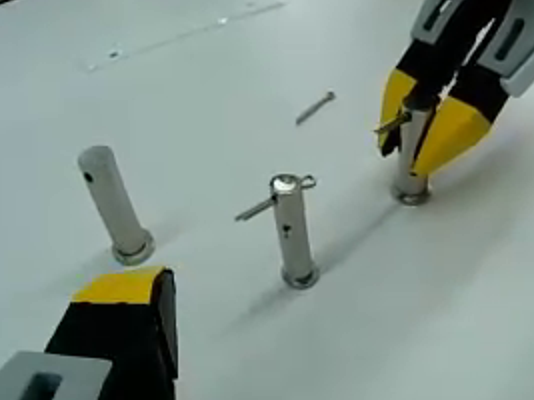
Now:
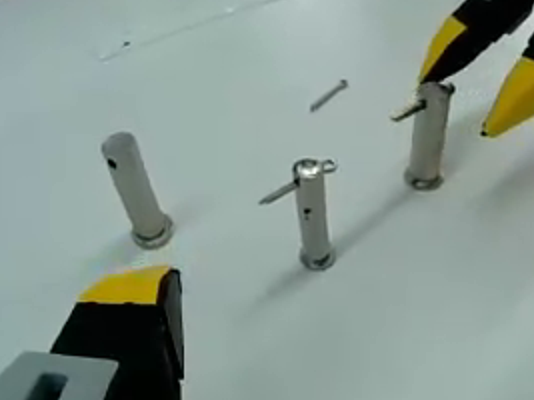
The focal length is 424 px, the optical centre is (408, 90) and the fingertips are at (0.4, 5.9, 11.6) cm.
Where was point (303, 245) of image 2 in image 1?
[284, 262]
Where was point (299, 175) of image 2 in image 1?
[276, 190]
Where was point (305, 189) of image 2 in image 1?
[283, 205]
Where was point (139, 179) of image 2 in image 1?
[117, 193]
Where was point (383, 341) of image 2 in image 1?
[369, 361]
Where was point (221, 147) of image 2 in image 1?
[204, 159]
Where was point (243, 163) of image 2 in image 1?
[227, 173]
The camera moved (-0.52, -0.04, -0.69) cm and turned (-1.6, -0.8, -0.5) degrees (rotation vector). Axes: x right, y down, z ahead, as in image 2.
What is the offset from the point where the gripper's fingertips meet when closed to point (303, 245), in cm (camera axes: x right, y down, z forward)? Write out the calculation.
Match in image 1: (284, 262)
Lens distortion: too large to triangulate
Depth by eye ≈ 19.6 cm
Right of the camera ≈ -5.2 cm
Down from the camera ≈ 7.6 cm
From the fingertips = (right, down, depth) - fingertips = (-5.2, 7.6, 19.6) - (0.4, 5.9, 11.6) = (-5.6, 1.7, 8.0) cm
Between the fingers? no
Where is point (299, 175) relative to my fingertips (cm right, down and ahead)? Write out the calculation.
Match in image 1: (276, 190)
Lens distortion: too large to triangulate
Depth by eye ≈ 17.0 cm
Right of the camera ≈ -4.5 cm
Down from the camera ≈ 3.5 cm
From the fingertips = (right, down, depth) - fingertips = (-4.5, 3.5, 17.0) - (0.4, 5.9, 11.6) = (-4.9, -2.4, 5.4) cm
Between the fingers? no
